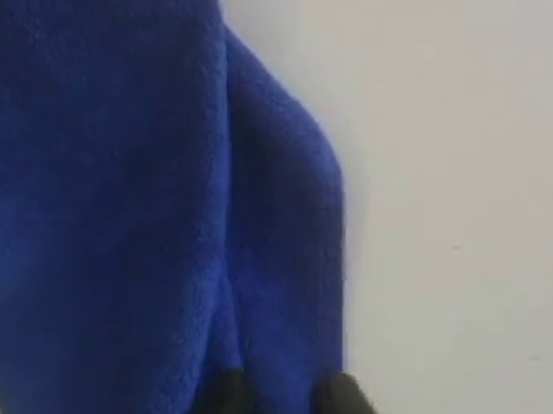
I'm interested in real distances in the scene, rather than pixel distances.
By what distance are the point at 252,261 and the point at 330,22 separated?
0.072 metres

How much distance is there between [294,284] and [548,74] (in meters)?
0.096

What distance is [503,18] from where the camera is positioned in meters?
0.230

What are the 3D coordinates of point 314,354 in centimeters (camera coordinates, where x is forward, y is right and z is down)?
(21.0, 1.0, 3.9)

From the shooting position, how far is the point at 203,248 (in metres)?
0.198

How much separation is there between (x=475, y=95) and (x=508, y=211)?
0.034 metres

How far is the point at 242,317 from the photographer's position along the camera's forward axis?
0.677 ft

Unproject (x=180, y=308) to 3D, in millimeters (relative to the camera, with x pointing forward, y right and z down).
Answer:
(195, -23, 25)

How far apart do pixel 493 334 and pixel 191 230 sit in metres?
0.094

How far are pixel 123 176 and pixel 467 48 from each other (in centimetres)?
10.4

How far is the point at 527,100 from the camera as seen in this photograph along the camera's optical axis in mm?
231

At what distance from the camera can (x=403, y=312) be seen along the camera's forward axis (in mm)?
227

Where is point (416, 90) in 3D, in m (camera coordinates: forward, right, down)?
(0.228, 0.040, -0.033)

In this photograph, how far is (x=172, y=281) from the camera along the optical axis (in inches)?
7.73

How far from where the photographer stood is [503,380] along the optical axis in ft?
0.753

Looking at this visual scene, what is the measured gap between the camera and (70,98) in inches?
7.82

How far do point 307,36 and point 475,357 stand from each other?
0.337 feet

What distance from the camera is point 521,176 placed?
230 millimetres
